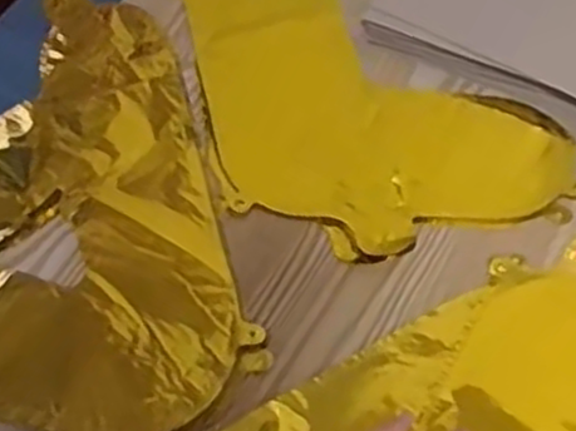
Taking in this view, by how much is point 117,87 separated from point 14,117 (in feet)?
0.276

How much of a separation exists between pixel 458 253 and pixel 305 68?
20.2 cm

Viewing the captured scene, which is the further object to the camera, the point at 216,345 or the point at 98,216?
the point at 98,216

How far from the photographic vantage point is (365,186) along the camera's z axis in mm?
630

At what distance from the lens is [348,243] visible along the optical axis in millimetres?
601

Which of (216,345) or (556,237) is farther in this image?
(556,237)

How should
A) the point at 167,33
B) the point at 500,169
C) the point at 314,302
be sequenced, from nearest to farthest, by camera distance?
the point at 314,302 → the point at 500,169 → the point at 167,33

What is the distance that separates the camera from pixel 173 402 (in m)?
0.523

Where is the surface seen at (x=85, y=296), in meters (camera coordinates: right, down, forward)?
(-0.139, 0.056, 0.577)

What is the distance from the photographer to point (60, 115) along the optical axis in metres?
0.662

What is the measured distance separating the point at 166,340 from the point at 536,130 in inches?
12.35

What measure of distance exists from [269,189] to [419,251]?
0.115m

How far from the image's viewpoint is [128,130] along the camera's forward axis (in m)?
0.645

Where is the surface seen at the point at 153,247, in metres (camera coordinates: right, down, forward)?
(-0.094, 0.022, 0.595)

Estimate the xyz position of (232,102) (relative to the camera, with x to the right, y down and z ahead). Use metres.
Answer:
(-0.044, -0.089, 0.675)

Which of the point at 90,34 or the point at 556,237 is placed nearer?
the point at 556,237

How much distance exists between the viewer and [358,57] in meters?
0.702

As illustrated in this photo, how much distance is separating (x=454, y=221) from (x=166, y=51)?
26.8cm

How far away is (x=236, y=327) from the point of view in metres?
0.558

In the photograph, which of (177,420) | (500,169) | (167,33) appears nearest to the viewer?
(177,420)

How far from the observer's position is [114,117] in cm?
65.3

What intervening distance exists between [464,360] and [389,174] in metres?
0.150

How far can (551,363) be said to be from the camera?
1.821 ft
